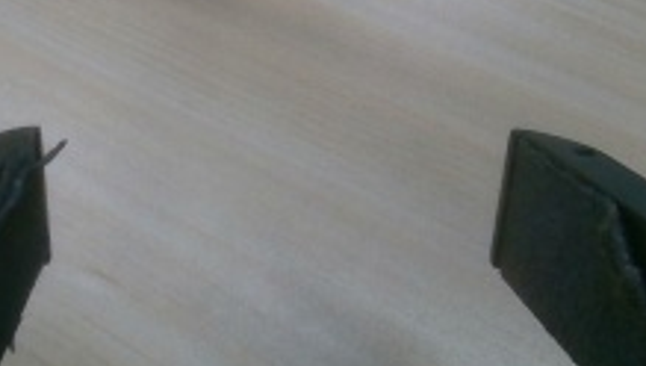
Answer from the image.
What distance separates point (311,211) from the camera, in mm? 146 millimeters
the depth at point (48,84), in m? 0.152 meters
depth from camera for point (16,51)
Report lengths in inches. 6.1 inches
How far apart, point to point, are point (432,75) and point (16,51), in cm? 10.8 centimeters
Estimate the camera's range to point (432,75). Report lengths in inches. 6.6 inches
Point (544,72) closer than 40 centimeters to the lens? yes
